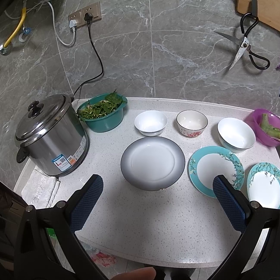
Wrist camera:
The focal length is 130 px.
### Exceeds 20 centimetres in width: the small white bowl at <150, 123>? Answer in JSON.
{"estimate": false}

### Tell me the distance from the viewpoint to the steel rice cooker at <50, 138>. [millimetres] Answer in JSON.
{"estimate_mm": 252}

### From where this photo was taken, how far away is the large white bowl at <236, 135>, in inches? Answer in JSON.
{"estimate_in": 17.5}

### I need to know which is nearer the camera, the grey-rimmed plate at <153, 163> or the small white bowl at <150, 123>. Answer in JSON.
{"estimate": "grey-rimmed plate"}

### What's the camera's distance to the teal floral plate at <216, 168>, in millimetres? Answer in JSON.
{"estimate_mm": 358}

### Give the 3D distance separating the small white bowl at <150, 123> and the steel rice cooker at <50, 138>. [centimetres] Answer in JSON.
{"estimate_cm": 34.4}

